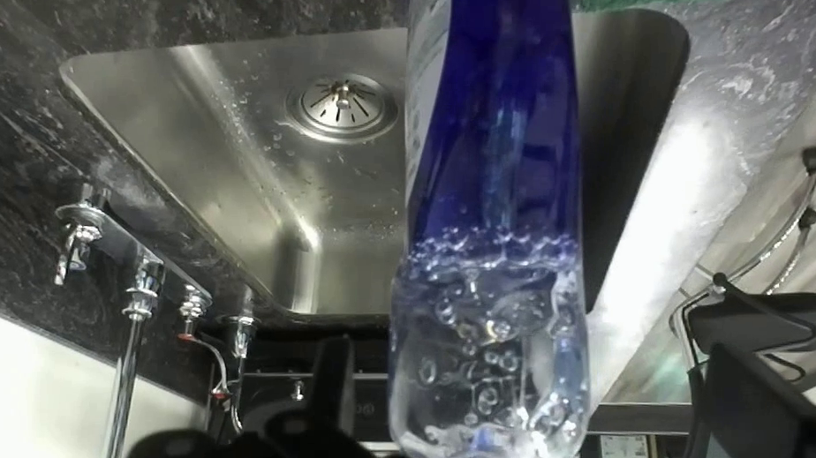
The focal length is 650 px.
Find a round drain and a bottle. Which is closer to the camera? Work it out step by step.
Round drain: at (340, 108), depth ≈ 67.6 cm
Bottle: at (489, 372), depth ≈ 19.3 cm
Depths: 19.3 < 67.6
Closer: bottle
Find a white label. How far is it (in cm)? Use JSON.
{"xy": [419, 48], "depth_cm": 24.0}
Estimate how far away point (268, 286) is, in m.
0.82
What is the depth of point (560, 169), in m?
0.21
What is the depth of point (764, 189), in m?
2.24
